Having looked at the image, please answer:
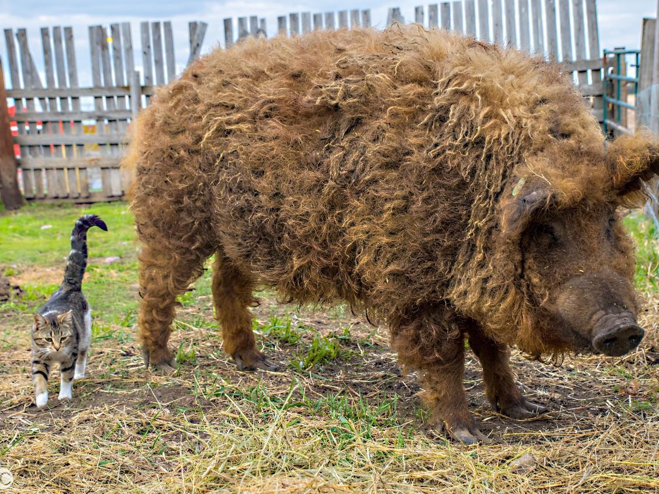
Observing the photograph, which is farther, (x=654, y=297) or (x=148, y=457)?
(x=654, y=297)

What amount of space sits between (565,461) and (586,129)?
154cm

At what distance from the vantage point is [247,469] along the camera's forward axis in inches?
118

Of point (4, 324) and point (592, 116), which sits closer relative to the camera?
point (592, 116)

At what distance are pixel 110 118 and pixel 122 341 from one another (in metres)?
7.94

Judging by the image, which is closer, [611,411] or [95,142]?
[611,411]

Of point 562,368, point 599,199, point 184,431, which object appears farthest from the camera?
point 562,368

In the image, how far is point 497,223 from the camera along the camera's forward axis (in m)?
3.02

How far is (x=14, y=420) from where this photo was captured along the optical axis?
378cm

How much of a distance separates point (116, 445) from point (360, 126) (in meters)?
2.03

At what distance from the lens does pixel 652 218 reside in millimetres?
7011

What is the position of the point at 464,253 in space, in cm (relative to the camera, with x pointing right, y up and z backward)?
(62, -3, -314)

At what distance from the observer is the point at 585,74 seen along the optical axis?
35.3ft

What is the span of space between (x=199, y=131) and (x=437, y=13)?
8.11m

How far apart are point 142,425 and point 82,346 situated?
878 millimetres

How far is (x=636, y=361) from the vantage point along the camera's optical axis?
4.34 meters

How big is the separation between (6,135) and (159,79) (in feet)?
9.27

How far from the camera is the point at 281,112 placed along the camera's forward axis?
379cm

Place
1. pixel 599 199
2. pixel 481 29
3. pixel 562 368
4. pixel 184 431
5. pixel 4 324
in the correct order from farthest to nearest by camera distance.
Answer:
1. pixel 481 29
2. pixel 4 324
3. pixel 562 368
4. pixel 184 431
5. pixel 599 199

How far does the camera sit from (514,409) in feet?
12.3

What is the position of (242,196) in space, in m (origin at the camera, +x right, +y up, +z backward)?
(-0.50, 0.29, -3.89)

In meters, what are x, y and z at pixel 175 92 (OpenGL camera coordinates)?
(-1.00, 1.01, -4.43)

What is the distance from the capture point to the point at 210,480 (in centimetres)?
297
